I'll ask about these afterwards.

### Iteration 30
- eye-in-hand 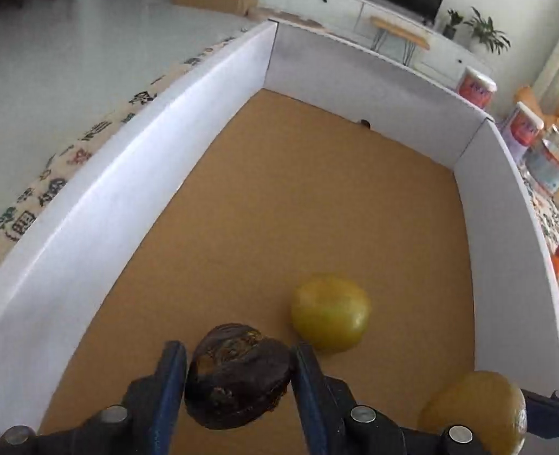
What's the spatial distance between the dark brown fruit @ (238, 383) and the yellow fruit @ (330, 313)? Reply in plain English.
distance from the dark brown fruit @ (238, 383) to the yellow fruit @ (330, 313) is roughly 10.2 centimeters

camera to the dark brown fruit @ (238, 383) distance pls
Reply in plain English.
From the lens, the dark brown fruit @ (238, 383) is about 9.7 centimeters away.


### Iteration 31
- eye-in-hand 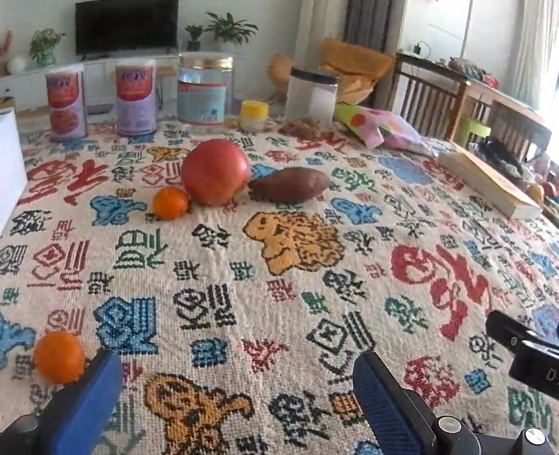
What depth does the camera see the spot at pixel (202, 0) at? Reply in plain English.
The distance from the camera to the spot at pixel (202, 0) comes out to 232.0 centimeters.


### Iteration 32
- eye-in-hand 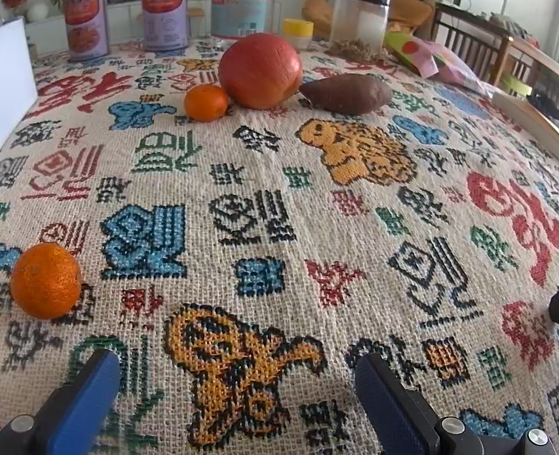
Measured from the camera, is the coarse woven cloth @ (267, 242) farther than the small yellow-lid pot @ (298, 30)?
No


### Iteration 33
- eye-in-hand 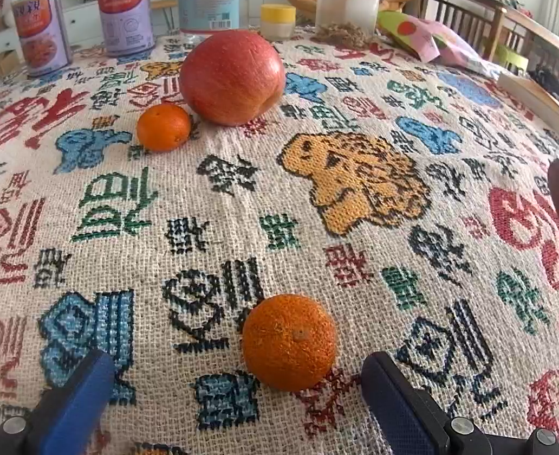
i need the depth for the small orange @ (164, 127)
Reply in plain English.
The photo places the small orange @ (164, 127) at a depth of 18.5 centimeters.

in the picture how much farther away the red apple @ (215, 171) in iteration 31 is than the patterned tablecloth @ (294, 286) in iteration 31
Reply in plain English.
The depth of the red apple @ (215, 171) in iteration 31 exceeds that of the patterned tablecloth @ (294, 286) in iteration 31 by 4.5 centimeters.

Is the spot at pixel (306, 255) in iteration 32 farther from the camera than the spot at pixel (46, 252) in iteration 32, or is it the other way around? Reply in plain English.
As for the spot at pixel (306, 255) in iteration 32 and the spot at pixel (46, 252) in iteration 32, the farther away is the spot at pixel (306, 255) in iteration 32.

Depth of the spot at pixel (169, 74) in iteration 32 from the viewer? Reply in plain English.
The camera sees the spot at pixel (169, 74) in iteration 32 at a depth of 33.2 centimeters.

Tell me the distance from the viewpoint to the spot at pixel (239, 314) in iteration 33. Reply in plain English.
In camera coordinates, the spot at pixel (239, 314) in iteration 33 has a depth of 12.5 centimeters.

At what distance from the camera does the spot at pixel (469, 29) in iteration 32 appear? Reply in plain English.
From the look of it, the spot at pixel (469, 29) in iteration 32 is 170.2 centimeters from the camera.

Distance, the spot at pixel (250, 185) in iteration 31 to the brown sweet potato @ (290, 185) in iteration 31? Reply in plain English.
Measured in 3D, the distance from the spot at pixel (250, 185) in iteration 31 to the brown sweet potato @ (290, 185) in iteration 31 is 4.1 centimeters.

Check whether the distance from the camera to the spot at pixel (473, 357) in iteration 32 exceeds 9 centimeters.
Yes

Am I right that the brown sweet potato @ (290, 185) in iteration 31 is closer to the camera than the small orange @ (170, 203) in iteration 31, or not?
No

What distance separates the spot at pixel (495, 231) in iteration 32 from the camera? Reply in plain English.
The range from the camera to the spot at pixel (495, 231) in iteration 32 is 20.4 centimeters.

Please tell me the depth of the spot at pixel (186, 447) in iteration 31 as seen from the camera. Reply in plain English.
Measured from the camera, the spot at pixel (186, 447) in iteration 31 is 14.1 centimeters away.

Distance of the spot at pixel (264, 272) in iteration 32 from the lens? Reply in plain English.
The estimated depth of the spot at pixel (264, 272) in iteration 32 from the camera is 14.8 centimeters.

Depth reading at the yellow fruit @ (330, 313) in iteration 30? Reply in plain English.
The depth of the yellow fruit @ (330, 313) in iteration 30 is 19.0 centimeters.

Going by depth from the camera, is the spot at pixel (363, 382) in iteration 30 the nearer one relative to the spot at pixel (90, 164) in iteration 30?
No

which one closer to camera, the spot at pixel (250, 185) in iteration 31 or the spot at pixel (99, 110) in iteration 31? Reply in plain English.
Weighing the spot at pixel (250, 185) in iteration 31 against the spot at pixel (99, 110) in iteration 31 for camera distance, the nearer is the spot at pixel (250, 185) in iteration 31.

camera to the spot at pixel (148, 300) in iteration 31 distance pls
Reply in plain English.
In camera coordinates, the spot at pixel (148, 300) in iteration 31 has a depth of 22.1 centimeters.

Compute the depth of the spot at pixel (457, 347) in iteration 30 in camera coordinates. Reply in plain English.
Along the camera's viewing axis, the spot at pixel (457, 347) in iteration 30 is 24.5 centimeters out.

